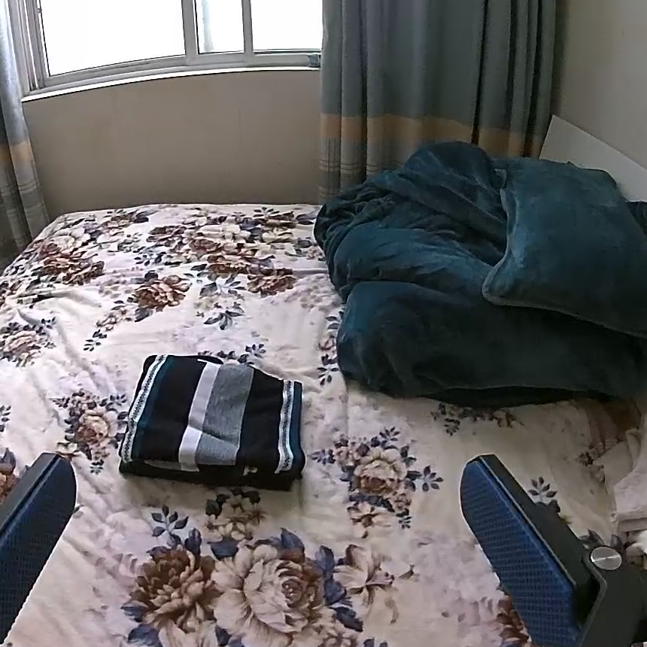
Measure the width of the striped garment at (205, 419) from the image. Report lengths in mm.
Around 315 mm across.
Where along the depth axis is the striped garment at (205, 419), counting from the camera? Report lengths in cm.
That's 81.0 cm.
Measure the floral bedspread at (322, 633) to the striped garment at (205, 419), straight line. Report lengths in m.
approx 0.423 m
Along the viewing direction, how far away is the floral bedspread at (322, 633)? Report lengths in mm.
Estimated at 560 mm.
